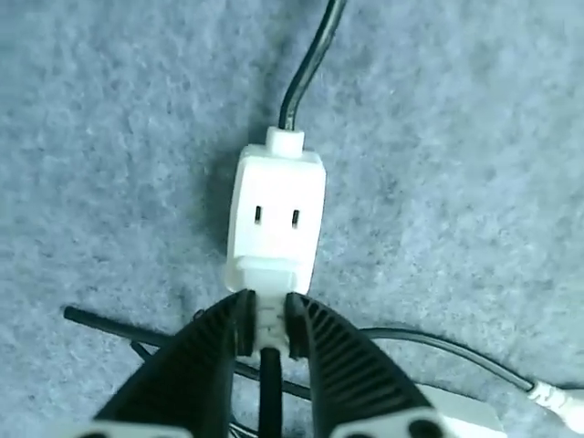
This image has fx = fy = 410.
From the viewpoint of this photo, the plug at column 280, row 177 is 12 centimetres away.
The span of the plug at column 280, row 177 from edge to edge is 3 centimetres.
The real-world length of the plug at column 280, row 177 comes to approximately 5 centimetres.
